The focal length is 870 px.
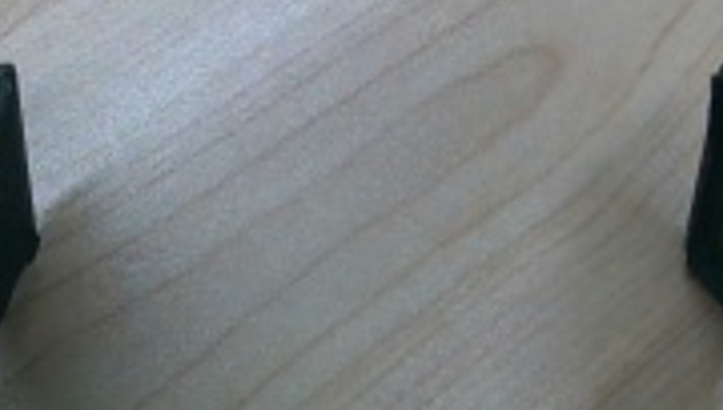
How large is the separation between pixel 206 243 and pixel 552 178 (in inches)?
1.69

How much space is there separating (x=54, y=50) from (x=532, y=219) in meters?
0.064

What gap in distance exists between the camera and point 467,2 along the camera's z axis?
0.117m

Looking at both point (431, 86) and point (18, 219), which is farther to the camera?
point (431, 86)

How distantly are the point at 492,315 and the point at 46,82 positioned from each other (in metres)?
0.063

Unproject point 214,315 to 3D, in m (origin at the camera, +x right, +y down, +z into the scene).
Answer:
(-0.017, 0.013, 0.101)

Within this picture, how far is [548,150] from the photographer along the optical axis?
0.362ft

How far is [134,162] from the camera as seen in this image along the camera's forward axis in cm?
10.6

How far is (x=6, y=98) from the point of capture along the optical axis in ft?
0.274

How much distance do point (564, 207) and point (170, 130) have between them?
49 mm

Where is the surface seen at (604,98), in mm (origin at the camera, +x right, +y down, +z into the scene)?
(31, -14, 113)

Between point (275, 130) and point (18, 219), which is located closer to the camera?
point (18, 219)

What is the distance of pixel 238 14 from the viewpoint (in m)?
0.114

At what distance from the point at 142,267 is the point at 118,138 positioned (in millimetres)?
17

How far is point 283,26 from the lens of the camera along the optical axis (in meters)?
0.114

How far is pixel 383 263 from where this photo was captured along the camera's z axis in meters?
0.104

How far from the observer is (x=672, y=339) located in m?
0.103

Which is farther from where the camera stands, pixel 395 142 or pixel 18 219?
pixel 395 142

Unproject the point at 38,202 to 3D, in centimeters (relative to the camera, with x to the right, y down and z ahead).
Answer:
(-3.9, 0.0, 10.4)

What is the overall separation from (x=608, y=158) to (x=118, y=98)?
0.062m

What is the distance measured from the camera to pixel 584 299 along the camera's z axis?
0.104m
